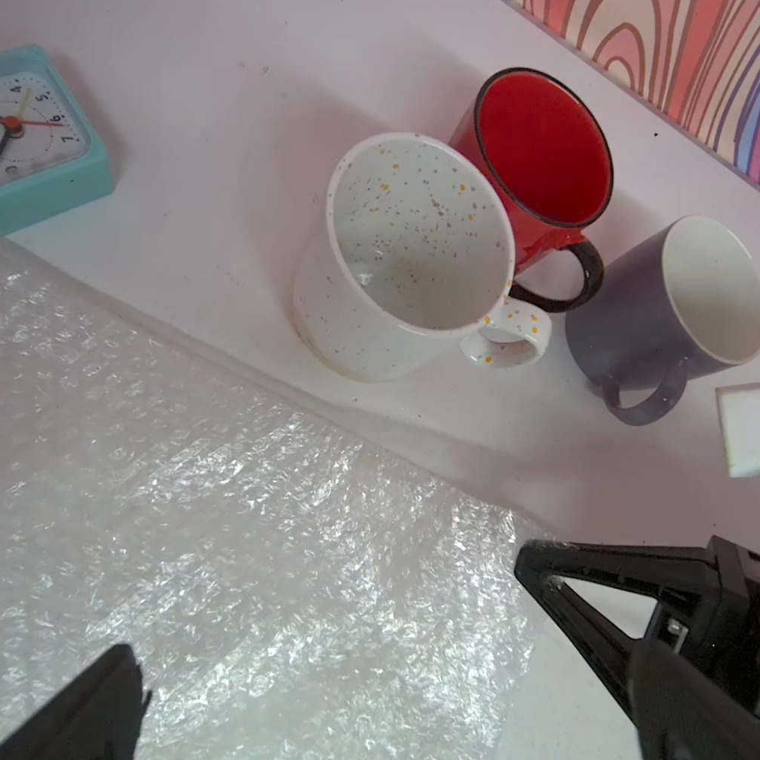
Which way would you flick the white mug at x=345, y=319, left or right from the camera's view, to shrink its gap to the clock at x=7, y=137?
left
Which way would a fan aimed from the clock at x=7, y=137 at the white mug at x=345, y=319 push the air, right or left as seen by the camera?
right
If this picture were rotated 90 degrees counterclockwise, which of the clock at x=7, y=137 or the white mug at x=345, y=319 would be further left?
the clock
